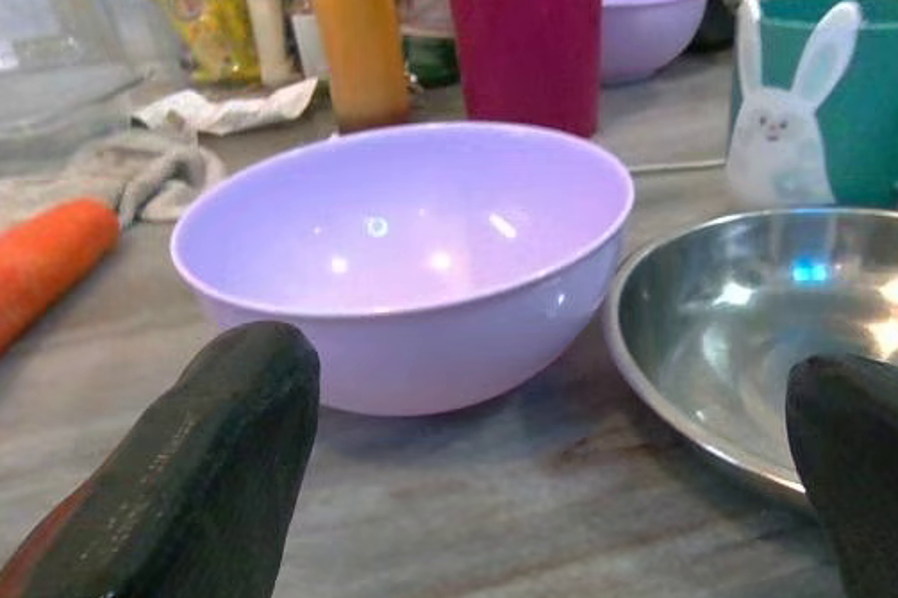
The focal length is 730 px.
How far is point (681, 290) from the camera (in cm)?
24.1
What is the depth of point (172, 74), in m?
0.60
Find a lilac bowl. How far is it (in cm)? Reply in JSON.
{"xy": [406, 261], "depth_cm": 27.2}
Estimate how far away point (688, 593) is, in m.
0.17
